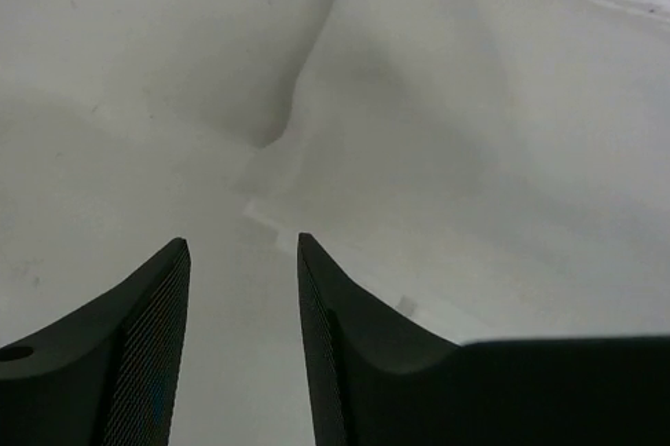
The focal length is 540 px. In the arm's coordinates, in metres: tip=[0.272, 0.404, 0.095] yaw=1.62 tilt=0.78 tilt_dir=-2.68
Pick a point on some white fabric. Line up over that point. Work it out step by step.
White fabric: at (487, 152)
Where the gripper would land: (313, 197)
Offset right in the picture ≈ 0.063 m
Offset up in the picture ≈ 0.020 m
Picture right, in the arm's axes = (cos(yaw), sin(yaw)) = (cos(1.62), sin(1.62)) = (-0.049, 0.999)
Picture up, in the arm's axes = (-sin(yaw), cos(yaw)) = (-0.999, -0.049)
Move = offset right × picture right + offset up × picture up = 0.063 × (-0.049, 0.999) + 0.020 × (-0.999, -0.049) = (-0.023, 0.062) m
Goal = tip + move = (0.272, 0.404) + (-0.023, 0.062) = (0.249, 0.466) m
Distance to move = √((-0.023)² + 0.062²) = 0.066 m
Lined up already (within 0.02 m)? 0.066 ≥ 0.02, so no
